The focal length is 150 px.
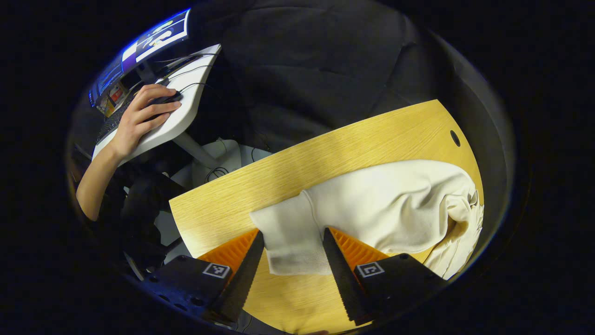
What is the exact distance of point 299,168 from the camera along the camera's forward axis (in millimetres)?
159

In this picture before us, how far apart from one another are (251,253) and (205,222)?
0.256 ft

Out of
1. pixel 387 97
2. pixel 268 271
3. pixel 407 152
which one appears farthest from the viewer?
pixel 387 97

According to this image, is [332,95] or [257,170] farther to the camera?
[332,95]

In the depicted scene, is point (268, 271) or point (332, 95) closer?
point (268, 271)

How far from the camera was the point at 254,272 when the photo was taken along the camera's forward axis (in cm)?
9.0

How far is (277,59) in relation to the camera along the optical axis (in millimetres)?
421

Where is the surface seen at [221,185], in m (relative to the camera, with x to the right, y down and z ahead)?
(-0.082, 0.018, 0.148)

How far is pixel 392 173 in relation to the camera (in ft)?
0.519

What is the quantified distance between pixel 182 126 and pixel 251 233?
21.7 centimetres

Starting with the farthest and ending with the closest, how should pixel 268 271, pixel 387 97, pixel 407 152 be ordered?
1. pixel 387 97
2. pixel 407 152
3. pixel 268 271

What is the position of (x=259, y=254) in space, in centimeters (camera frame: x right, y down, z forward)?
(-3.5, 8.9, 11.7)

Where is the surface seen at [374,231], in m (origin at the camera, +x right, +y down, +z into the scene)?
(0.087, 0.076, 0.137)

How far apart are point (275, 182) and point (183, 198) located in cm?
11.8

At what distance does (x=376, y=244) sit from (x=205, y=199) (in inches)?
7.97

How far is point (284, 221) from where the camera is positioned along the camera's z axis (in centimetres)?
13.9

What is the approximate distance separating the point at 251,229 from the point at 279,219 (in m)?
0.033

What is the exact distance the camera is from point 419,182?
15.1cm

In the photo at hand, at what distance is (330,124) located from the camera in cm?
77.6

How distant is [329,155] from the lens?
0.166 meters

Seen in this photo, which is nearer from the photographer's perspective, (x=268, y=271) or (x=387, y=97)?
(x=268, y=271)

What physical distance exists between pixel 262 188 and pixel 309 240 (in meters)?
0.079

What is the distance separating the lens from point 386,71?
38.7 cm
